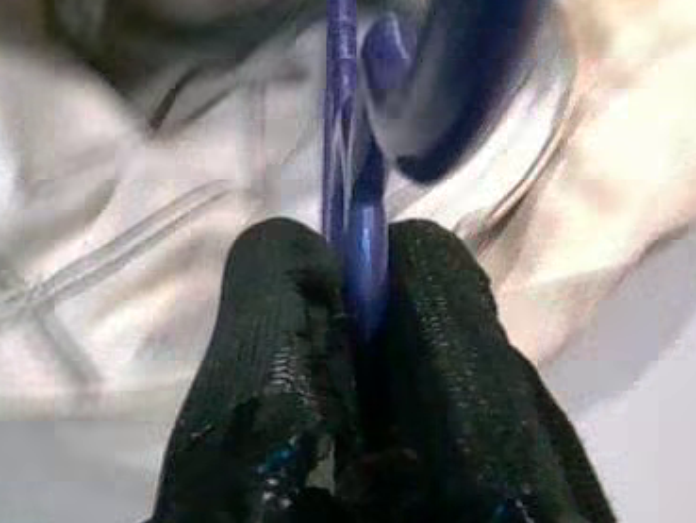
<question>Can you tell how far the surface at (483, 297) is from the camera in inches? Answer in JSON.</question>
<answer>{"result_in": 3.2}</answer>
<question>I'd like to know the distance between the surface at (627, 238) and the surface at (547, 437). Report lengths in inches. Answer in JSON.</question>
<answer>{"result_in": 9.2}</answer>
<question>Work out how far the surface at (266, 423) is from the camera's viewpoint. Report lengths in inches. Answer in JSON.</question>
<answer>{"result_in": 2.4}</answer>
